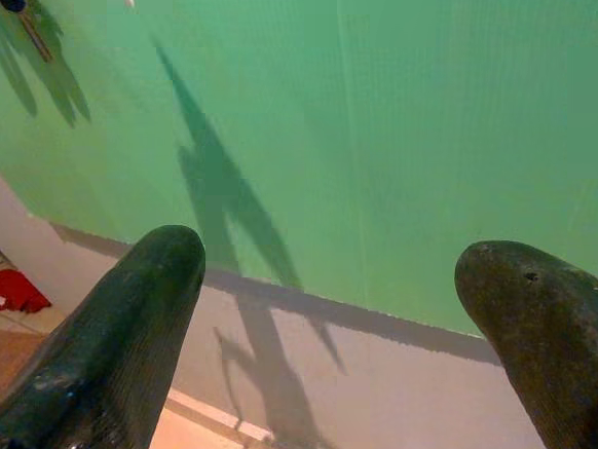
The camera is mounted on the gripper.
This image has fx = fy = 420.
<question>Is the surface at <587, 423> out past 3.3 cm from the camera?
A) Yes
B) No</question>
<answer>A</answer>
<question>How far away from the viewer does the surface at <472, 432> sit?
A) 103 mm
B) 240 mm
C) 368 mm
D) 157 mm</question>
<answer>C</answer>
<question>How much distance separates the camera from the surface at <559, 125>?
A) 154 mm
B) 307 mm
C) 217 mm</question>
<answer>A</answer>
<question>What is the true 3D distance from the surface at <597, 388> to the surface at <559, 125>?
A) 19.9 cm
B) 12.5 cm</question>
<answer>B</answer>
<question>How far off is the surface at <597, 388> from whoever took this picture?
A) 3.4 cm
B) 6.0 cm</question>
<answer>B</answer>
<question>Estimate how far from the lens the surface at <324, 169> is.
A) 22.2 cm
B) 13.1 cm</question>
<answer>A</answer>
